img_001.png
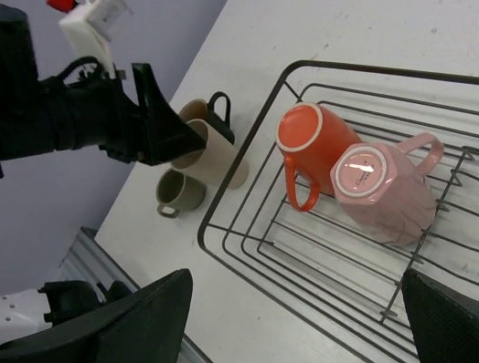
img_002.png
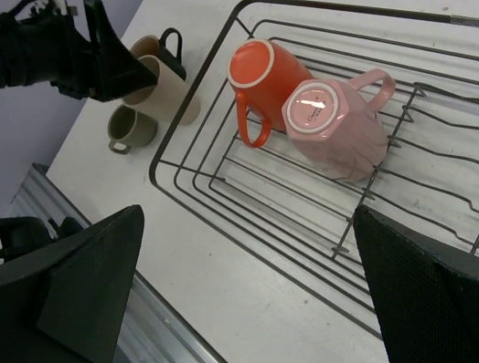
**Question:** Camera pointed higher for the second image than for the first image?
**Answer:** No

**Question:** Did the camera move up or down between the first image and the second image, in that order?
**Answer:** Down

